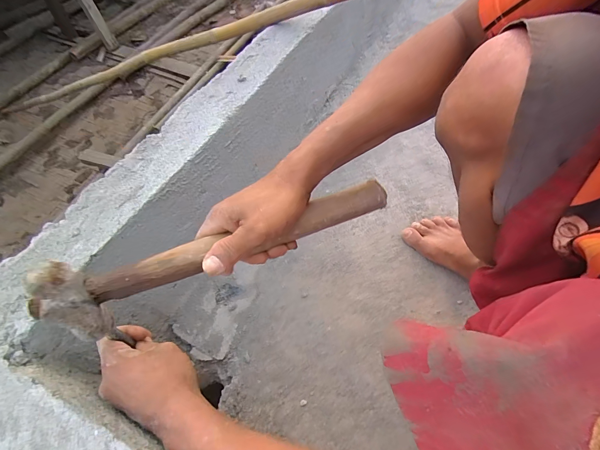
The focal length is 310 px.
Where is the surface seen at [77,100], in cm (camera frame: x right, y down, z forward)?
(-115.0, -64.5, 158.9)

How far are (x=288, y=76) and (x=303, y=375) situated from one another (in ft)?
1.663

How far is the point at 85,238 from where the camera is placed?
0.339 metres

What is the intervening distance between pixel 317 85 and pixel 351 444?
27.10 inches

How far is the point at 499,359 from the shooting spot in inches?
3.95

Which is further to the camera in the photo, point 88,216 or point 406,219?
point 406,219

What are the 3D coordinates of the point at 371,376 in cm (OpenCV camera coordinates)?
(10.5, 22.3, 45.1)

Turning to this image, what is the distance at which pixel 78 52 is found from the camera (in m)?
1.739

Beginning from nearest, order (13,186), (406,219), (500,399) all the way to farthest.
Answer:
(500,399), (406,219), (13,186)

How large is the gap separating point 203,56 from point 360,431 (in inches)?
63.89

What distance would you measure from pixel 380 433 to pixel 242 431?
0.872 feet

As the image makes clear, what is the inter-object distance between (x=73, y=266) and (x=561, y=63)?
429 mm

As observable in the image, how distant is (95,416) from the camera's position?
0.258 m

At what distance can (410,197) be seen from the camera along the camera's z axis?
0.629m

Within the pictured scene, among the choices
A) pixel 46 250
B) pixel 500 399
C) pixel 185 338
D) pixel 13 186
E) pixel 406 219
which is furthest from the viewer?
pixel 13 186

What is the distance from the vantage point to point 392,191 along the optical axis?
2.102 feet

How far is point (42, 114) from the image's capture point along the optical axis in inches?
58.11

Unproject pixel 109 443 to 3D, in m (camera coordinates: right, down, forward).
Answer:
(-0.147, 0.169, 0.238)

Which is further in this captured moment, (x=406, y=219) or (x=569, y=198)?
(x=406, y=219)

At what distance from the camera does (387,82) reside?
29.2 cm

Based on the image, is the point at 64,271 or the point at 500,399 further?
the point at 64,271

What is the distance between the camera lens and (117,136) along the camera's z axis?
1.480 metres

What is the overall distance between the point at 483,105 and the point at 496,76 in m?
0.017
